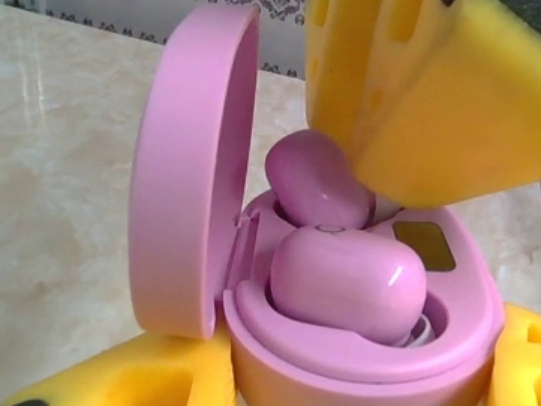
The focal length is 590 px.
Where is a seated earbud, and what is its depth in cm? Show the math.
Pixel: (358, 280)
Edge pixels: (273, 260), (425, 302)
Apparent size = sqrt((425 - 273)^2 + (302 - 260)^2) = 158 px
True size: about 2.1 cm
Distance = focal length * true size / apparent size = 590 * 2.1 / 158 = 7.8 cm
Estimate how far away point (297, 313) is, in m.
0.076
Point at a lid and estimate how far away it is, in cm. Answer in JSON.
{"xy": [189, 176], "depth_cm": 6.0}
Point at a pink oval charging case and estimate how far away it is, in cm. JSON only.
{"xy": [355, 400], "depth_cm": 6.7}
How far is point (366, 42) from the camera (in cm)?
11.3
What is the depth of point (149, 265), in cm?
6.4
